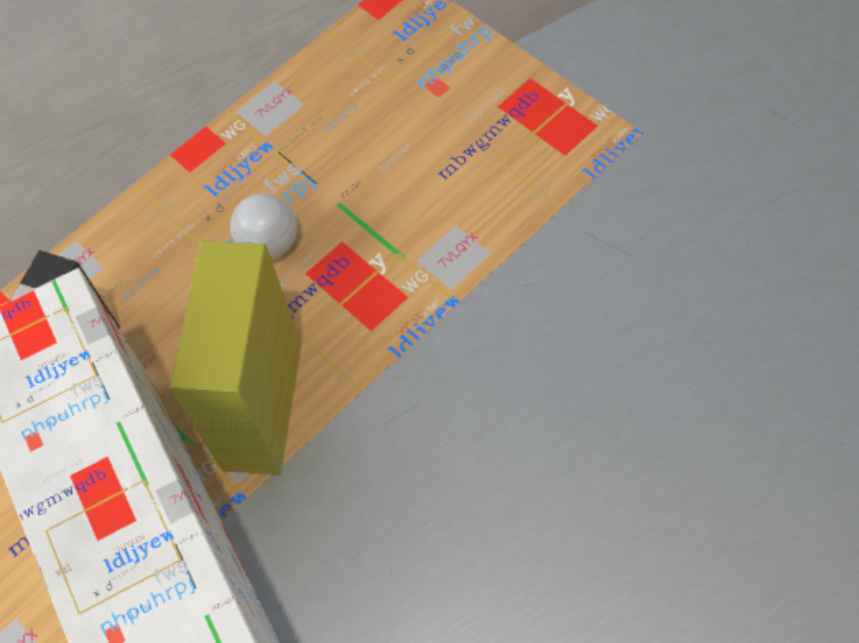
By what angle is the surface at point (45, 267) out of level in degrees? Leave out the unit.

0

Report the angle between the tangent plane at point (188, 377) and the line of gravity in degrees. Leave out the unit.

90

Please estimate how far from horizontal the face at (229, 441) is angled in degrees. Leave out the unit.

90

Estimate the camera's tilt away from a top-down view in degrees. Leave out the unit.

28

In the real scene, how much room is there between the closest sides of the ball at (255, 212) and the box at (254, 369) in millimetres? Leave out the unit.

51

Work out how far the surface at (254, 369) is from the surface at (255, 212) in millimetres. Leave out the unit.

149

